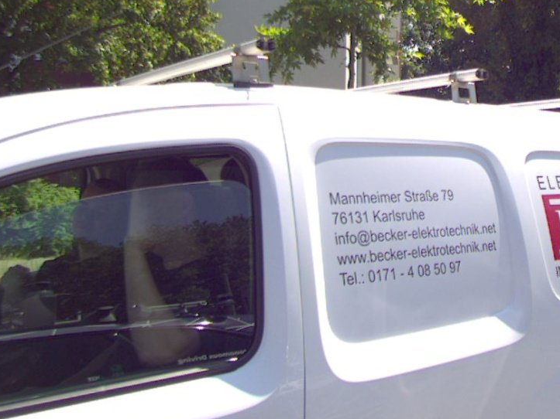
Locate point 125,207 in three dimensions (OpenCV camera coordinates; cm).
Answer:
(-36, -1, 190)

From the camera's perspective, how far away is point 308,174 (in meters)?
2.12

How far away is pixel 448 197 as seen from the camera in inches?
92.9

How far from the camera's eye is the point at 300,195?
6.67ft

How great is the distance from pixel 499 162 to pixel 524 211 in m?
0.19

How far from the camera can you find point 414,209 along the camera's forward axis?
2.28 metres

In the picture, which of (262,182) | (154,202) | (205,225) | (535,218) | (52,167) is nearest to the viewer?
(52,167)

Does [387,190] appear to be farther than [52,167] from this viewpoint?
Yes

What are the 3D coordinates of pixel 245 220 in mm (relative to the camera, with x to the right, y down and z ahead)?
(-89, 29, 2150)

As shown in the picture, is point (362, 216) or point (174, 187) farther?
point (362, 216)

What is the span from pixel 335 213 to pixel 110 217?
0.61 metres

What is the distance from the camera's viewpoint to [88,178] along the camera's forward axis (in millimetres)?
1930

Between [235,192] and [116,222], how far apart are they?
1.39ft

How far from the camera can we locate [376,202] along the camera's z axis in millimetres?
2214

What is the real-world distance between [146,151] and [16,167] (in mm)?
272

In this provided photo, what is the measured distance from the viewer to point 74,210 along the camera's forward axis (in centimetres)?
180

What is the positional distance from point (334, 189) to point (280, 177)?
0.19 m

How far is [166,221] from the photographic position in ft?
6.56

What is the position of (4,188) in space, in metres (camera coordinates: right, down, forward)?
(-0.57, -0.05, 1.73)

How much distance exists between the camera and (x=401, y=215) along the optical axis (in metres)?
2.25

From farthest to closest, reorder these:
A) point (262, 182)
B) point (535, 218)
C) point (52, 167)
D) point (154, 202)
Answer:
point (535, 218), point (262, 182), point (154, 202), point (52, 167)

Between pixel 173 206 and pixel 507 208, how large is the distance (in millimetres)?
1092

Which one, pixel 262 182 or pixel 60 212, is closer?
pixel 60 212
